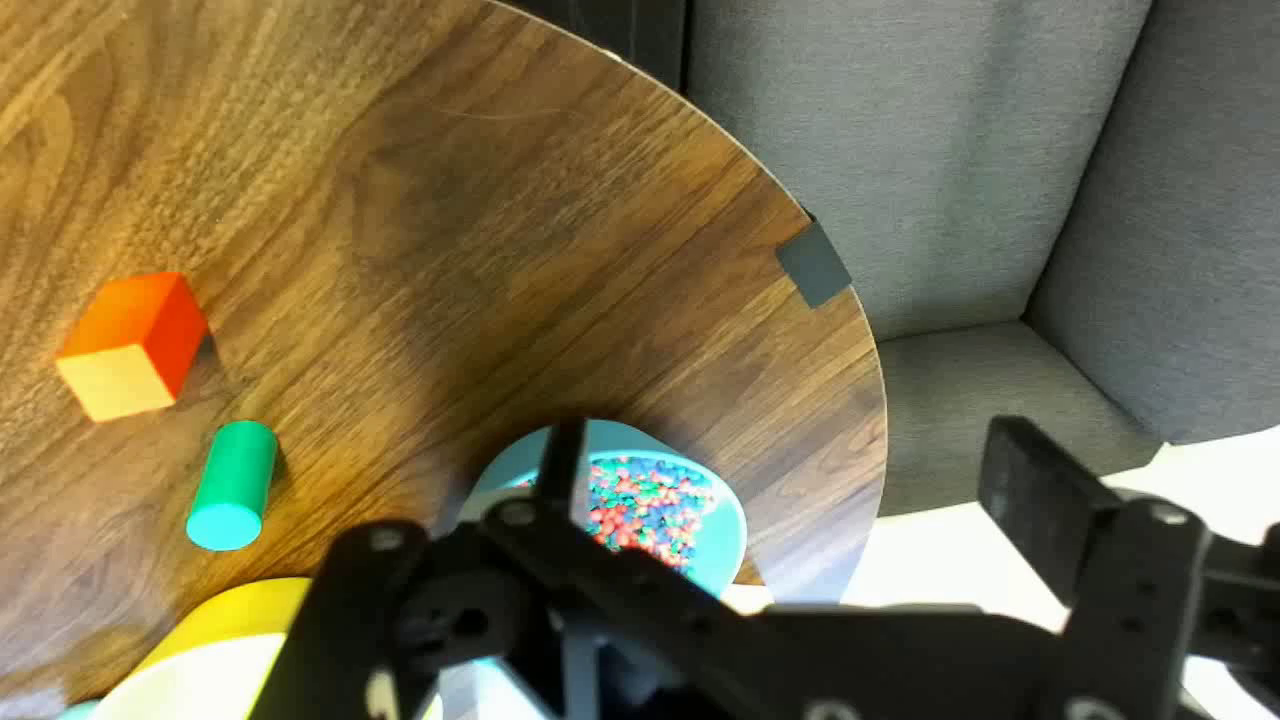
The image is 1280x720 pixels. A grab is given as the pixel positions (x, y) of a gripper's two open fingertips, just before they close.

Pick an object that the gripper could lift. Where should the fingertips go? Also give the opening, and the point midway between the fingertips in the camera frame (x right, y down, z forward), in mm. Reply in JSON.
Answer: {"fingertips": [[75, 286], [193, 387]], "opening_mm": 59, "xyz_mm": [-207, -9, 300]}

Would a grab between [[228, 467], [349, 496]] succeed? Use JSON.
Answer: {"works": false, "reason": "finger_hits_object"}

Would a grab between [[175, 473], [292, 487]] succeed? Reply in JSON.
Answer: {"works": true}

